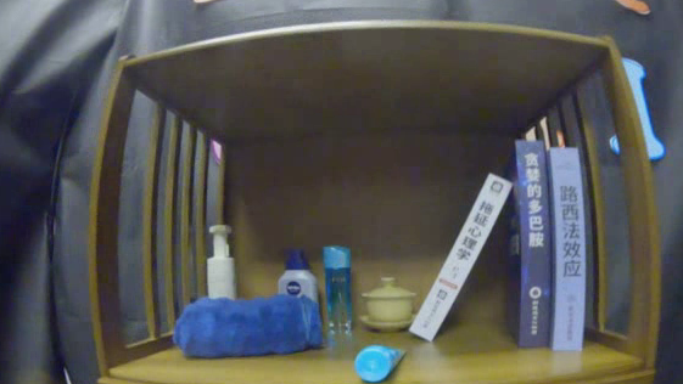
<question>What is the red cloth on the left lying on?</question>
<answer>The cloth on the left is blue, not red, and it lies on a wooden shelf.</answer>
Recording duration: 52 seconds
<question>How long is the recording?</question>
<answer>The recording is 52 seconds long.</answer>
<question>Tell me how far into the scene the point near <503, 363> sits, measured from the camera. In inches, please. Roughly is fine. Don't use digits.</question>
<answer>thirteen inches</answer>
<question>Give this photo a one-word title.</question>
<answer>Shelf</answer>
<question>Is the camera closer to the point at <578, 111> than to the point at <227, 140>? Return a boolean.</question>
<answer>true</answer>
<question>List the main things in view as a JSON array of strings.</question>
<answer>["wooden shelf", "rolled or folded blue cloth", "white pump bottle", "bottle with a dark blue cap", "clear bottle with a blue cap", "lidded cup on a saucer", "blue-capped tube", "leaning white book", "dark blue book", "pale purple book"]</answer>
